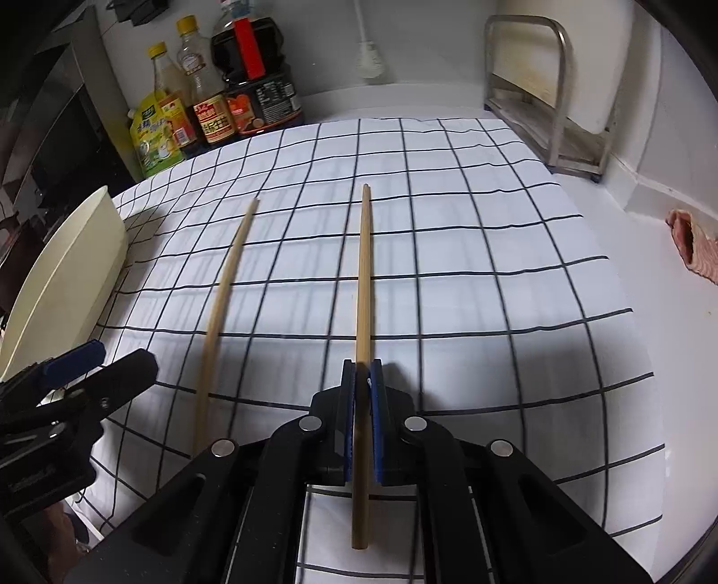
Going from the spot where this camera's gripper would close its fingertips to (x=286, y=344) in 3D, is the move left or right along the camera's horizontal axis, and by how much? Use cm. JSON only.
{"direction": "left", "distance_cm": 4.2}

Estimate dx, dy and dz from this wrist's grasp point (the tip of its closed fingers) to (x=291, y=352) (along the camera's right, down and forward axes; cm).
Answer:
(-3.8, -1.2, 1.4)

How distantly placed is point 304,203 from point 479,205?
140 mm

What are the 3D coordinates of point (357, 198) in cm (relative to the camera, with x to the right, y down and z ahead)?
(-0.2, -8.6, 20.9)

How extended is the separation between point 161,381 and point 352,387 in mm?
137

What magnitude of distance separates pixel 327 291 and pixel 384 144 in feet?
0.601

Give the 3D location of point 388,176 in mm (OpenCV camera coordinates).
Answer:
(24, -112, 219)

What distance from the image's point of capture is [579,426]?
0.292 feet

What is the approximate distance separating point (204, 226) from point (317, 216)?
121mm

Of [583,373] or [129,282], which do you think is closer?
[583,373]

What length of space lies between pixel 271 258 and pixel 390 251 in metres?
0.082

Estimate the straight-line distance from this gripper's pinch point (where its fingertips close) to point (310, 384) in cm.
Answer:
2.6

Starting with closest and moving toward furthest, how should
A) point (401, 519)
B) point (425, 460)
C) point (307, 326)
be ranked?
point (425, 460) → point (401, 519) → point (307, 326)

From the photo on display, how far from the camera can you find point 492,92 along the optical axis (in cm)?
29.7

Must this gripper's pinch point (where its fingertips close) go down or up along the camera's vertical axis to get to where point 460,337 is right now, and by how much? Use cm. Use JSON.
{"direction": "up", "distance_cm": 2.1}

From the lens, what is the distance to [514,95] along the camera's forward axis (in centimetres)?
29.3

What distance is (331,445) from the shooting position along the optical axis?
7.1 centimetres

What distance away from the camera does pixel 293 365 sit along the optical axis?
139 millimetres

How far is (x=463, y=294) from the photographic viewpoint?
0.145m

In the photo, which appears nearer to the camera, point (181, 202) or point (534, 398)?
point (534, 398)

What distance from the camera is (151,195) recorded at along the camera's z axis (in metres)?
0.311

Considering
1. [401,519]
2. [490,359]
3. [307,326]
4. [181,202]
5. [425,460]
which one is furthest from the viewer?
[181,202]

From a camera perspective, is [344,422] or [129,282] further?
[129,282]

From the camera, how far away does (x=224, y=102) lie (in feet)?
0.961

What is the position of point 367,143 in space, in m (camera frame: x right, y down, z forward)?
(0.007, -0.169, 0.252)

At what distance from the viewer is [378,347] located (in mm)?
137

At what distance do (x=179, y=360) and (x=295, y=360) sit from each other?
0.085m
